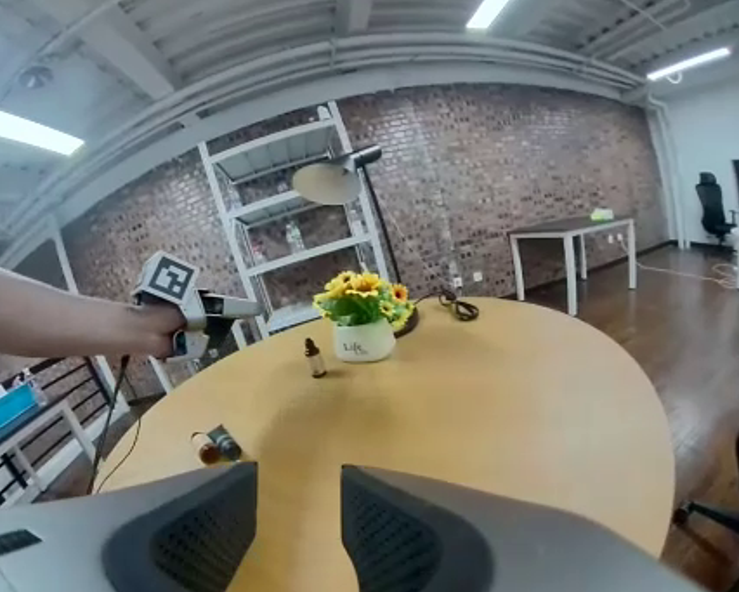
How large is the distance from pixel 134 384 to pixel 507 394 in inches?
138.96

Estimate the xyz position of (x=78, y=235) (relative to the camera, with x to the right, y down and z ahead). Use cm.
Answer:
(-317.5, -85.5, 182.5)

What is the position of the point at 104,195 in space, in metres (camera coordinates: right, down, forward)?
(-2.704, -1.228, 1.856)

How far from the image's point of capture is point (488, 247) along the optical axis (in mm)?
2741

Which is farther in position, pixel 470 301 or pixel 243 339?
pixel 243 339

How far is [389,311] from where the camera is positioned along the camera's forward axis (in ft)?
1.588

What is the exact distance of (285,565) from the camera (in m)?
0.143

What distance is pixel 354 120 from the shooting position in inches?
92.44

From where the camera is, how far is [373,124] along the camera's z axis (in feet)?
7.822

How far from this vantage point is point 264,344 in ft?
2.690

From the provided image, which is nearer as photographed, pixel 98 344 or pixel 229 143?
pixel 98 344

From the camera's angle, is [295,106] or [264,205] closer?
[264,205]

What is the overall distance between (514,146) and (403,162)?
1.331m

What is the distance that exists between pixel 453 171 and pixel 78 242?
4.139 meters

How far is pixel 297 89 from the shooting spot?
85.90 inches

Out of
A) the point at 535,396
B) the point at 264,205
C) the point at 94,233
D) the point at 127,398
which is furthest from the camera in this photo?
the point at 127,398

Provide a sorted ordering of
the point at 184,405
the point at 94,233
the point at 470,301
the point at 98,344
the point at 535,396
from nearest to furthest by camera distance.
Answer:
the point at 98,344, the point at 535,396, the point at 184,405, the point at 470,301, the point at 94,233

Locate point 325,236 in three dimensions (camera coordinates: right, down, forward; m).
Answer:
(-0.397, -0.555, 2.417)

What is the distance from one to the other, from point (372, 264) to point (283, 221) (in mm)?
918

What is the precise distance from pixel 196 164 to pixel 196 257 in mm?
941

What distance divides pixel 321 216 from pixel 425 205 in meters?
1.001

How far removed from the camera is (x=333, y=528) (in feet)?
0.590

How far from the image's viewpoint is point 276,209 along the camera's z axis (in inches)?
77.75
